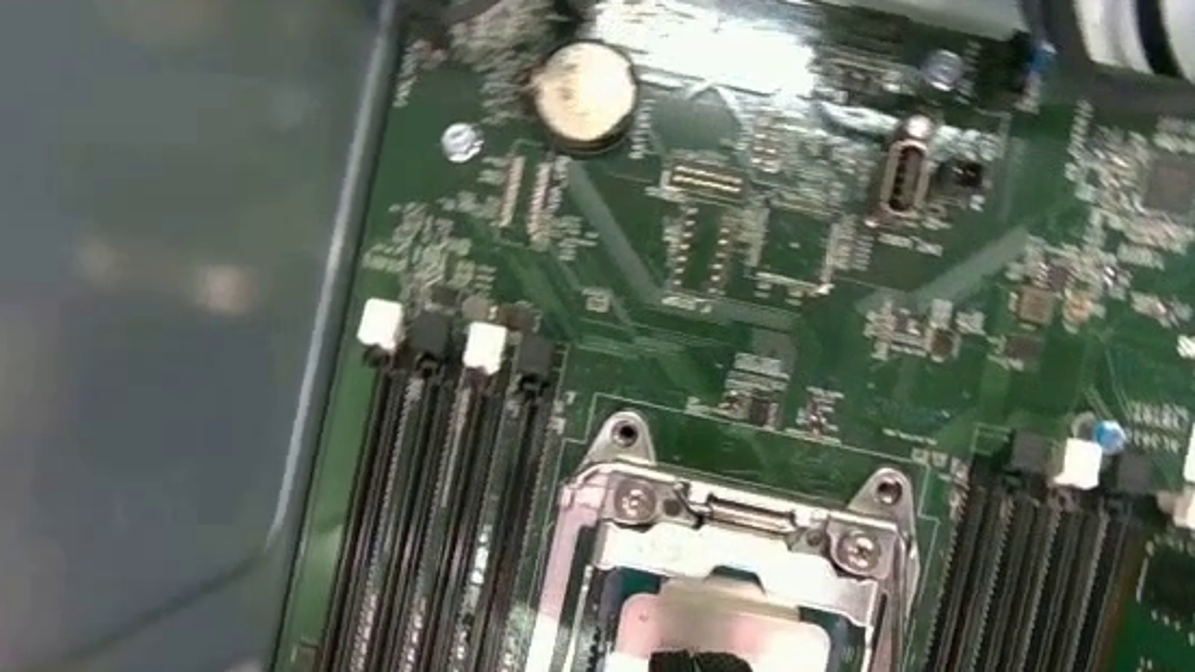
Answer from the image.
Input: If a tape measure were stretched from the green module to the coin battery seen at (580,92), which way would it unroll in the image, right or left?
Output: Left
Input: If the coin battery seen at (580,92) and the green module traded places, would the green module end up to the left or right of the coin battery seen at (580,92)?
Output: Left
